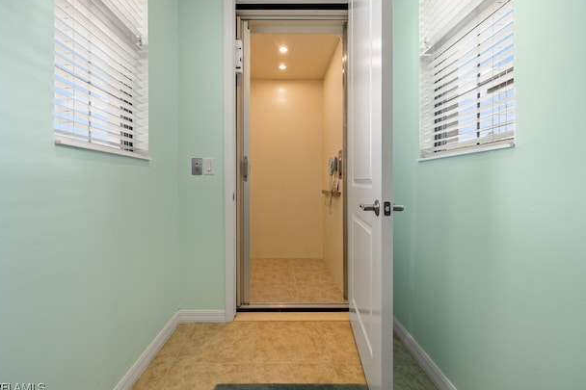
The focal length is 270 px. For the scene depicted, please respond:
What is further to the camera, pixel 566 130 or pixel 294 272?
pixel 294 272

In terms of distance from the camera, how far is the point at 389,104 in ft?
3.29

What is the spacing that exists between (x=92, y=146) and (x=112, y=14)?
26.2 inches

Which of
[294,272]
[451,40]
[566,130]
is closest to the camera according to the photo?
[566,130]

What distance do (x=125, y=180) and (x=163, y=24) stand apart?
1.02 m

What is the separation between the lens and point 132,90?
54.5 inches

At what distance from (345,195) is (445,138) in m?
0.96

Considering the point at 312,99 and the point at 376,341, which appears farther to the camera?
the point at 312,99

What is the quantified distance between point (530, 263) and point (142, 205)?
1.59m

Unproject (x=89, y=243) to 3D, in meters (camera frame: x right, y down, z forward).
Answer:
(-0.76, 0.18, 1.00)

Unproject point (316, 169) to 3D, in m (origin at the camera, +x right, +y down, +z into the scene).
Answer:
(0.30, -0.34, 3.57)

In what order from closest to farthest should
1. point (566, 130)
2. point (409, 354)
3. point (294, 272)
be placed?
point (566, 130), point (409, 354), point (294, 272)

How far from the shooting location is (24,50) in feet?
2.44

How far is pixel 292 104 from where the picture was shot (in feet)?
11.6

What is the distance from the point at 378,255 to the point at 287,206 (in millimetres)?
2573

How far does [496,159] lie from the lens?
3.16 ft

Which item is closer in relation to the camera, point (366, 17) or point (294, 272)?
point (366, 17)

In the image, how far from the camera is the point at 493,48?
3.34 ft

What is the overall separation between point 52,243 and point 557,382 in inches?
60.0

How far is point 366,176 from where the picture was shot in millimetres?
1274

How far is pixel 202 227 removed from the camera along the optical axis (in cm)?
184

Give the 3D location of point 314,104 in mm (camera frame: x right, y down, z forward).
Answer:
(276, -1172, 3542)

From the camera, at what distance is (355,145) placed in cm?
157
